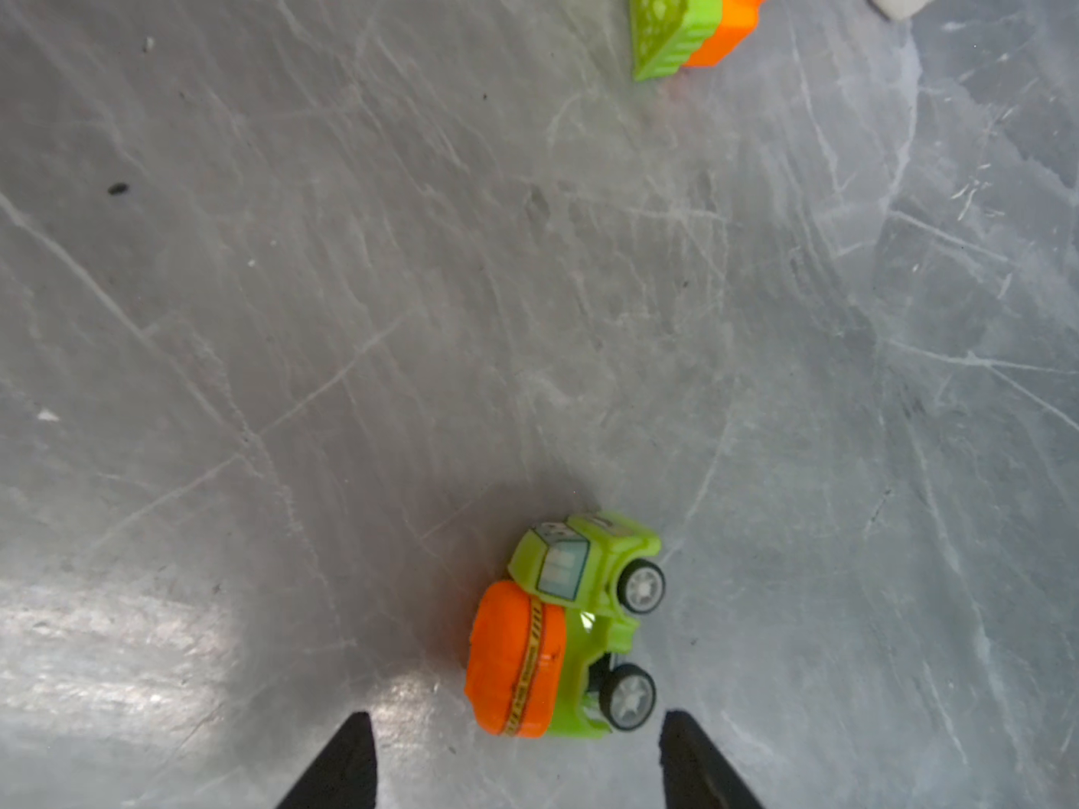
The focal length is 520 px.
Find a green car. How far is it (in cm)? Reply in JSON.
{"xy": [579, 565], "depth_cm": 11.3}
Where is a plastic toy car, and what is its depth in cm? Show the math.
Pixel: (549, 680)
Edges: (476, 617), (636, 629)
Size in pixels = √((636 - 476)² + (629 - 617)²) = 160 px
Actual size ≈ 3.6 cm
Distance = focal length × actual size / size in pixels = 520 × 3.6 / 160 = 11.7 cm
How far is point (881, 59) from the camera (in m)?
0.163
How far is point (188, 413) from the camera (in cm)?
10.6
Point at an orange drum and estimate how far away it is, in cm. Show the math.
Pixel: (518, 635)
Edges: (470, 651), (561, 667)
Size in pixels = √((561 - 470)² + (667 - 651)²) = 92 px
Actual size ≈ 2.0 cm
Distance = focal length × actual size / size in pixels = 520 × 2.0 / 92 = 11.3 cm
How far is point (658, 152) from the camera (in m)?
0.139
